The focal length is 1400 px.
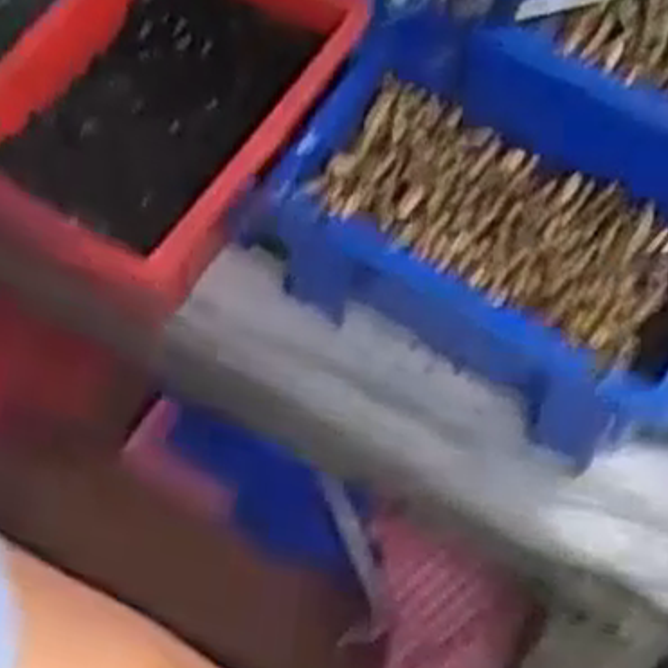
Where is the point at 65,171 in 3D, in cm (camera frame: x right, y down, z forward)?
(-9.4, -5.7, 48.8)

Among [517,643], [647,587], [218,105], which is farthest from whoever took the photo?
[517,643]

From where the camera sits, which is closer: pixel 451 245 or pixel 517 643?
pixel 451 245

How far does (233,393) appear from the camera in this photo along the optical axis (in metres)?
0.52

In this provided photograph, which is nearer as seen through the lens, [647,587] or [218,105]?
[647,587]

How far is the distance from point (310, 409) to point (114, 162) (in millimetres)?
112

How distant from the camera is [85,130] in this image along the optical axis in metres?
0.50

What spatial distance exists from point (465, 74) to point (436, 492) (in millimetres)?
145

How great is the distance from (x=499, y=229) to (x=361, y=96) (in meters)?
0.07

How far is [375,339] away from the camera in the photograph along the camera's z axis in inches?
19.70

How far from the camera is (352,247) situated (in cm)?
45.5

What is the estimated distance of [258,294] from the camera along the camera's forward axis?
0.50 metres

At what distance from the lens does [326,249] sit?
46.4 cm

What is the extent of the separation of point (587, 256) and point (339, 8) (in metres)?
0.12

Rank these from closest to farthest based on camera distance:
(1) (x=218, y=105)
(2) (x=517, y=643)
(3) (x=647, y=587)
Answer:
(3) (x=647, y=587) < (1) (x=218, y=105) < (2) (x=517, y=643)

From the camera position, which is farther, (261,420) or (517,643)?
(517,643)

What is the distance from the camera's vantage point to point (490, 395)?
0.49 metres

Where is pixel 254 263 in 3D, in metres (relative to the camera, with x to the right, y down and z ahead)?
(-0.029, -0.026, 0.511)

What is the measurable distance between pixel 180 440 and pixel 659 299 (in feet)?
1.04

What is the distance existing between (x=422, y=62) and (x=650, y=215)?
9.4 centimetres

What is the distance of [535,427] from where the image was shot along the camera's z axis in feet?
1.52

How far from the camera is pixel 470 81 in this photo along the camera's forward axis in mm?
495

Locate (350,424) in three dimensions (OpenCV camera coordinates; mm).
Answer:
(6, 32, 500)
